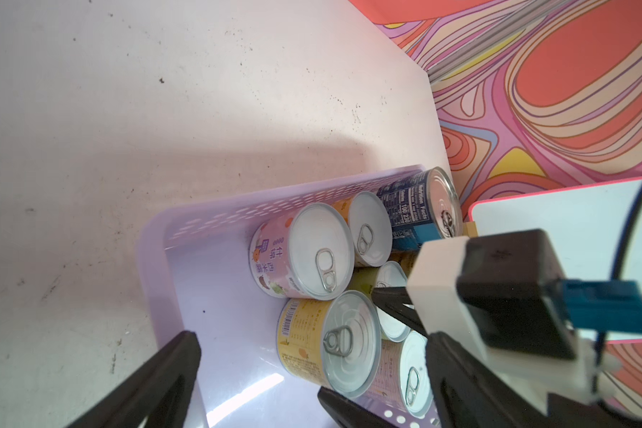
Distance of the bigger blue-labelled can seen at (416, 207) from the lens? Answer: In this image, the depth of the bigger blue-labelled can seen at (416, 207) is roughly 25.1cm.
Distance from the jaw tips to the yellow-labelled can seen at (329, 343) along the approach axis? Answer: Along the tool axis, the yellow-labelled can seen at (329, 343) sits beyond the tool tip by 6.1cm.
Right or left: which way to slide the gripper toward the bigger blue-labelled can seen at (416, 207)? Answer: The side of the gripper that the bigger blue-labelled can seen at (416, 207) is on is the right.
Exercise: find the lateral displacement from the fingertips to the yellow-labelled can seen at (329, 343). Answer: The lateral move that lines the hand up with the yellow-labelled can seen at (329, 343) is 1.4cm right.
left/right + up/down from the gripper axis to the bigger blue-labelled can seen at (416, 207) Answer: The sideways and vertical offset from the gripper's axis to the bigger blue-labelled can seen at (416, 207) is 11.0cm right and 2.3cm down.
